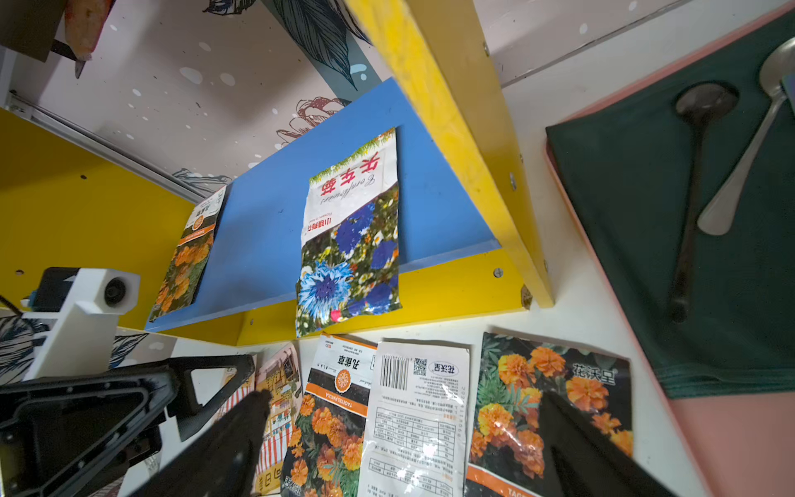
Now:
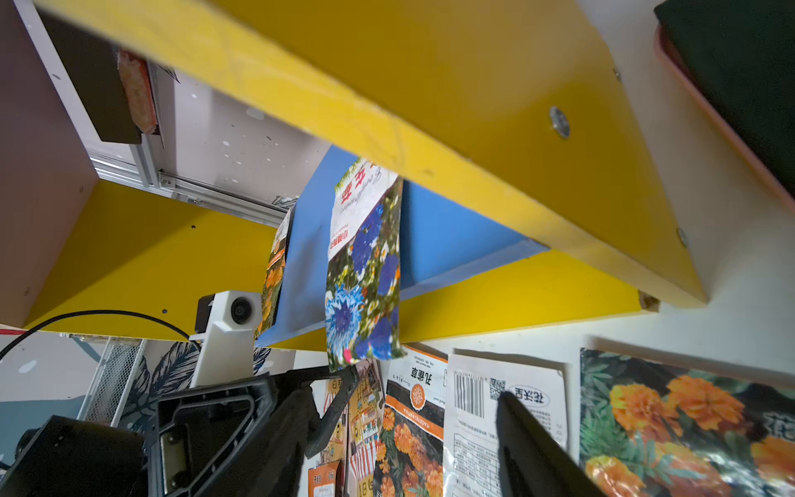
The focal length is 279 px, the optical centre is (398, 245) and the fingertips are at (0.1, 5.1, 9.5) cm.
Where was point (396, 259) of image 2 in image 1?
[393, 243]
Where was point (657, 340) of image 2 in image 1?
[527, 327]
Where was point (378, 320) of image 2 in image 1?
[375, 285]
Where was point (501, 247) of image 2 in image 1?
[475, 242]
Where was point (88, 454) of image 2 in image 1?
out of view
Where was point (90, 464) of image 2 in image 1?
out of view
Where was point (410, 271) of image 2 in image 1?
[405, 252]
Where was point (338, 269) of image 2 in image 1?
[319, 249]
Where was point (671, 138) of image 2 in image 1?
[544, 206]
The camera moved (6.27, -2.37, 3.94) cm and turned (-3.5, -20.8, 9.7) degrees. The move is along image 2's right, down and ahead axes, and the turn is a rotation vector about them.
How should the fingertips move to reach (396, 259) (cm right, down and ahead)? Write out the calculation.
In image 1: (393, 243)
Lens distortion: small
Corrected for the turn = (393, 243) rotated by (3.5, 20.8, -9.7) degrees = (496, 217)
Parallax in x = 496 - 396 = 100 px
Pixels from centre = 496 - 398 = 98 px
Depth = (focal length * move right - pixels from centre * move ahead) / parallax = (279 * 6.27 - 98 * 3.94) / 100 = (1749.33 - 386.12) / 100 = 1363.21 / 100 = 13.6 cm
Right of the camera = (x - centre x) * depth / focal length = (396 - 398) * 13.6 / 279 = -0.1 cm
Down from the camera = (y - centre y) * depth / focal length = (259 - 245) * 13.6 / 279 = 0.7 cm
From the fingertips = (right, down, depth) - fingertips = (-0.1, 0.7, 13.6) - (0.1, 5.1, 9.5) = (-0.2, -4.4, 4.1) cm
Between the fingers? no
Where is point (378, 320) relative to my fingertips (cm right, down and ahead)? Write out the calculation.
In image 1: (375, 285)
Lens distortion: small
Corrected for the turn = (375, 285) rotated by (3.5, 20.8, -9.7) degrees = (484, 263)
Parallax in x = 484 - 378 = 106 px
Pixels from centre = 484 - 398 = 86 px
Depth = (focal length * move right - pixels from centre * move ahead) / parallax = (279 * 6.27 - 86 * 3.94) / 106 = (1749.33 - 338.84) / 106 = 1410.49 / 106 = 13.3 cm
Right of the camera ≈ -0.9 cm
Down from the camera ≈ 3.3 cm
From the fingertips = (right, down, depth) - fingertips = (-0.9, 3.3, 13.3) - (0.1, 5.1, 9.5) = (-1.0, -1.8, 3.8) cm
Between the fingers? no
